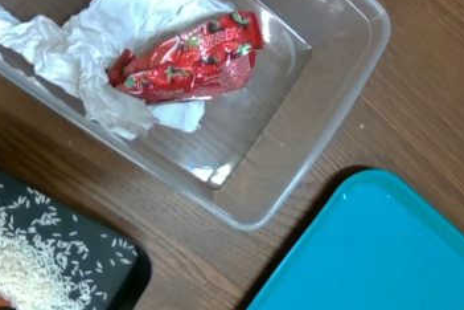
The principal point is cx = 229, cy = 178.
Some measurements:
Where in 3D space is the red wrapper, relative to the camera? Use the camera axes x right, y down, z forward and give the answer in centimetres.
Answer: [-2.4, -8.0, 30.9]
